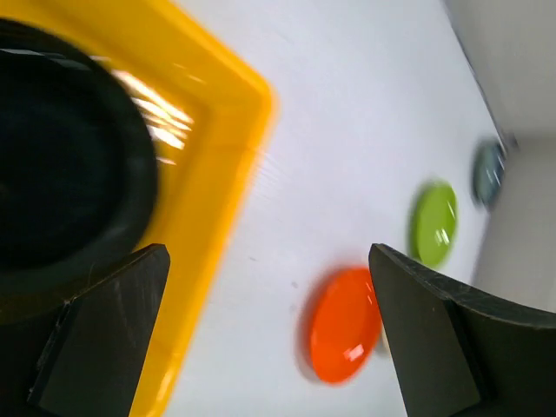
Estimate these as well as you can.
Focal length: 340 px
Which one is more in the foreground, the spot at pixel (x=492, y=363) or the spot at pixel (x=159, y=401)?
(A) the spot at pixel (x=159, y=401)
(B) the spot at pixel (x=492, y=363)
B
Which one is more in the foreground, the spot at pixel (x=210, y=393) or the spot at pixel (x=43, y=43)?
(A) the spot at pixel (x=210, y=393)
(B) the spot at pixel (x=43, y=43)
B
Which one is more in the foreground, the spot at pixel (x=163, y=272) or the spot at pixel (x=342, y=300)?
(A) the spot at pixel (x=163, y=272)
(B) the spot at pixel (x=342, y=300)
A
Estimate the camera's range to the spot at pixel (x=50, y=195).
(A) 20cm
(B) 9cm
A
Report the point-to-point distance between the spot at pixel (x=50, y=195) and the spot at pixel (x=342, y=300).
(A) 47cm
(B) 33cm
B
